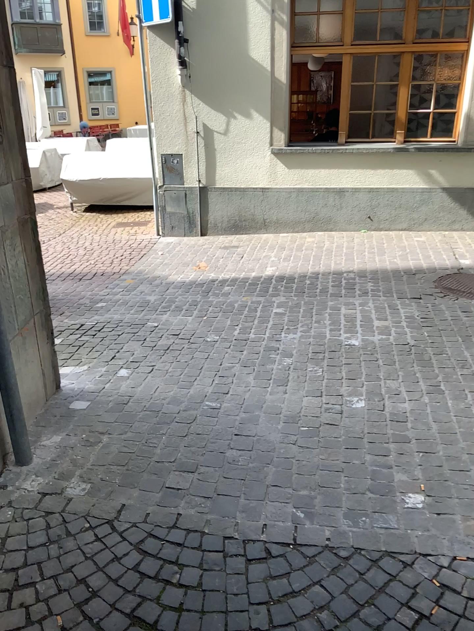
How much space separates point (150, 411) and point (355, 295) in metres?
2.50

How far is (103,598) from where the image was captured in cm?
176

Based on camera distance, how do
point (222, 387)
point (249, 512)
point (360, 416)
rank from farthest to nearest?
point (222, 387), point (360, 416), point (249, 512)

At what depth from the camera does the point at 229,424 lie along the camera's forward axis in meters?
2.82

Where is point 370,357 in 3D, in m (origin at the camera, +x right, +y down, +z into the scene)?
(0.91, 0.33, 3.56)

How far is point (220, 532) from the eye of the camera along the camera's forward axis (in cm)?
206

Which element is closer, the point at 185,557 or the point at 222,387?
the point at 185,557

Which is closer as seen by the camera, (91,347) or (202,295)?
(91,347)

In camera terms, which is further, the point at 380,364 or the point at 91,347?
the point at 91,347

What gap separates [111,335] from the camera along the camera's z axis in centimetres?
408

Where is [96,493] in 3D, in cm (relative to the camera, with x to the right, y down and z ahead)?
(-60, 80, 226)

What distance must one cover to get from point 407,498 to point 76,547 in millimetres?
1350

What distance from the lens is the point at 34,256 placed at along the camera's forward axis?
3018mm

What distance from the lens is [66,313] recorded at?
15.4 feet

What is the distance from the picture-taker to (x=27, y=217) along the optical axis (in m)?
2.87

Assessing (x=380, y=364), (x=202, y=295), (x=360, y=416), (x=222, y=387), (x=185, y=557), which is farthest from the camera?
(x=202, y=295)

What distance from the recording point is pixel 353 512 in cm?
215

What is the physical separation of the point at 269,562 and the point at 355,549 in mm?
330

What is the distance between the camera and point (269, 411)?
294 centimetres

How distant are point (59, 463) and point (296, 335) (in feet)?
6.75

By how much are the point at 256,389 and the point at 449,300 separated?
2.28 metres

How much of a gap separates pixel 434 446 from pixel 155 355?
1.94 meters

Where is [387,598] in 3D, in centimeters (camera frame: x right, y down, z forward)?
(51, 98, 177)
